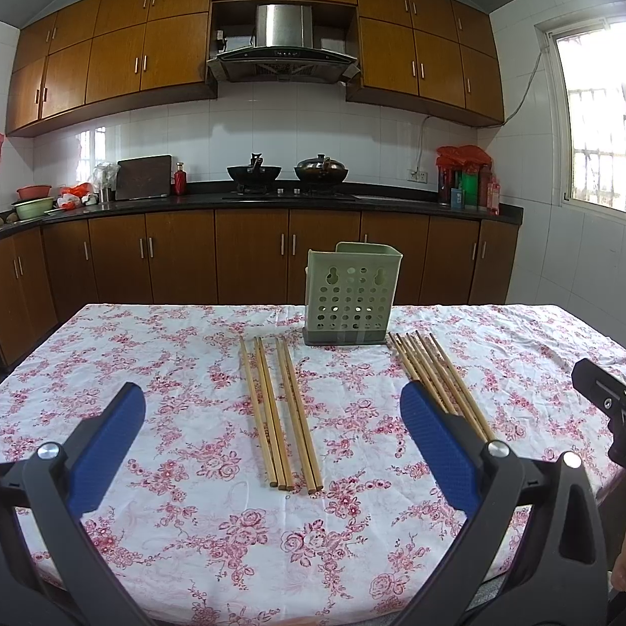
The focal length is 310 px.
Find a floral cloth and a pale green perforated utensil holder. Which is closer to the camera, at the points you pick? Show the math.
Floral cloth: at (207, 545), depth ≈ 16.7 cm
Pale green perforated utensil holder: at (352, 279), depth ≈ 40.9 cm
Compare the depths: 16.7 < 40.9
Closer to the camera: floral cloth
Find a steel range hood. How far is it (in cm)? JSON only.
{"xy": [282, 54], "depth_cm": 127.2}
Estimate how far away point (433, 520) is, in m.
0.176
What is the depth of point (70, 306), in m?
1.637
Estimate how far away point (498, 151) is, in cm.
157.9
